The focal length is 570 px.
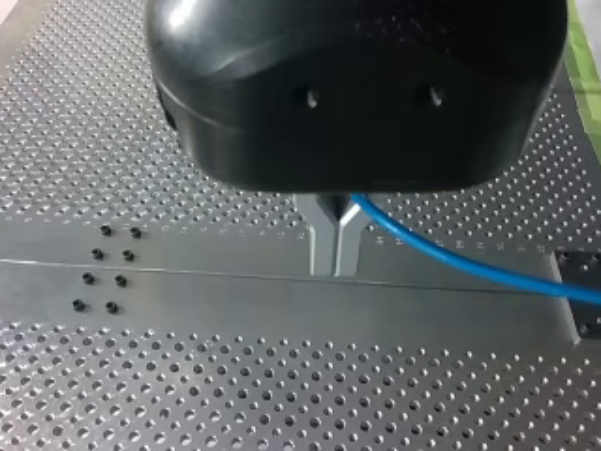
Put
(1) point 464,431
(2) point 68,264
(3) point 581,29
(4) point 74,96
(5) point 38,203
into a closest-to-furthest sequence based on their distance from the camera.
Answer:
(1) point 464,431
(2) point 68,264
(5) point 38,203
(4) point 74,96
(3) point 581,29

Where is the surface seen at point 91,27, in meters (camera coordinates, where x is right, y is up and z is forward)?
(-0.301, 0.284, 0.827)

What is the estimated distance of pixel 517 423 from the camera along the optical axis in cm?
45.5

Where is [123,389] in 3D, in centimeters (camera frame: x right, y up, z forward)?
(-14.7, -13.6, 46.7)

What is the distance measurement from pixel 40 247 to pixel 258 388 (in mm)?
265

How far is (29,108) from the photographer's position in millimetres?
702

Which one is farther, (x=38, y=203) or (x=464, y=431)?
(x=38, y=203)

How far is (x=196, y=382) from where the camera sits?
0.47m

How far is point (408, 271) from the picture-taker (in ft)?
1.81

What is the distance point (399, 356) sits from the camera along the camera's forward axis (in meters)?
0.49

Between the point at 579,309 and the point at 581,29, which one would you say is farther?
the point at 581,29

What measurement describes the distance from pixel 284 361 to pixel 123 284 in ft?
0.56

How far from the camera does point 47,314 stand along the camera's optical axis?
0.51 meters

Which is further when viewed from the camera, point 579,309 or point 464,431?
point 579,309

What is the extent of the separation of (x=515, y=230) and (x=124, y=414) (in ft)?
1.36

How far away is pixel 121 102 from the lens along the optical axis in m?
0.71

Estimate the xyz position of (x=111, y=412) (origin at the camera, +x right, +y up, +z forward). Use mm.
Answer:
(-151, -150, 452)

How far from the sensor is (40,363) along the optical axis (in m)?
0.48

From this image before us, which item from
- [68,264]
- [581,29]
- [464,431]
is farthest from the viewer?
[581,29]

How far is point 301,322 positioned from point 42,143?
1.246 feet

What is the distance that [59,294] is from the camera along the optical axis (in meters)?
0.52

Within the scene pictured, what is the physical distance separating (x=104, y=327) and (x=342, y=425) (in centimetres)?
22.4

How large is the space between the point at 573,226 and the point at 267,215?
315mm
